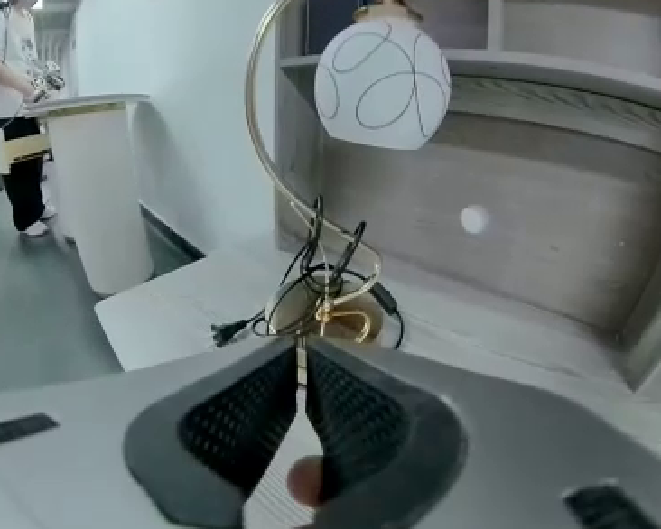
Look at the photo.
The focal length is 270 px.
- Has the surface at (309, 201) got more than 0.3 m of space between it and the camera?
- yes
